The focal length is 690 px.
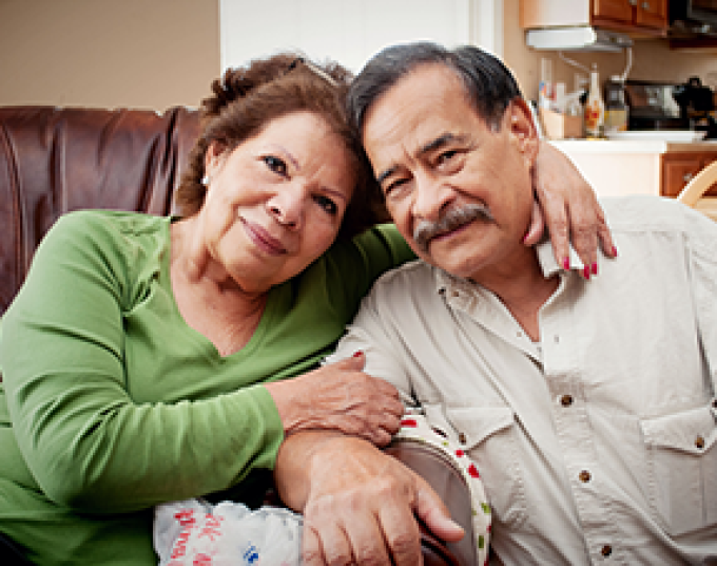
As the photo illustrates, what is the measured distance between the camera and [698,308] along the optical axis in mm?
1229

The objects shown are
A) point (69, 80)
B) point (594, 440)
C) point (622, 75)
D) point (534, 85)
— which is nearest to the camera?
point (594, 440)

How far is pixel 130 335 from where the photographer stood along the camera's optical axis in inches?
49.1

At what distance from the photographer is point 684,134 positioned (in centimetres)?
409

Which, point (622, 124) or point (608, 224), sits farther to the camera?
point (622, 124)

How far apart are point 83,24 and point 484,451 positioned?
3.22 m

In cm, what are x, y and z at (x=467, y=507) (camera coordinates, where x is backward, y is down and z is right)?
(-109, 36, 17)

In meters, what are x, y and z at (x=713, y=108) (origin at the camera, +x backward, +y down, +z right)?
(-5.17, -1.31, 2.66)

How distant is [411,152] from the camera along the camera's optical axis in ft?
3.97

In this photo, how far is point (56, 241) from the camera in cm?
122

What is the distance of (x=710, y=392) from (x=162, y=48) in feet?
10.7

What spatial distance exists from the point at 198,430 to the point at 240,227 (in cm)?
40

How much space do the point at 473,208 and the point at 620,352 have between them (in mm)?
371

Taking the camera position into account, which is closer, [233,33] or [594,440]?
[594,440]

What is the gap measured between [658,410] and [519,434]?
243 mm

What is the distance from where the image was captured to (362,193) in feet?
4.87

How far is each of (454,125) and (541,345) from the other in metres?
0.43

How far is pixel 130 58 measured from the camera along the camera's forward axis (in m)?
3.62

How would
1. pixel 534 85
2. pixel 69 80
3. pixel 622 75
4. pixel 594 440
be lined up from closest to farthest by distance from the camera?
pixel 594 440
pixel 69 80
pixel 534 85
pixel 622 75

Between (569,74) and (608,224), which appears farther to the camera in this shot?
(569,74)

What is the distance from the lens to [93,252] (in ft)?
4.03

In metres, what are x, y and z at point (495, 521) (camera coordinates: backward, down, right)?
(-1.27, 0.44, 0.25)

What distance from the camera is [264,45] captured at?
3.72 meters
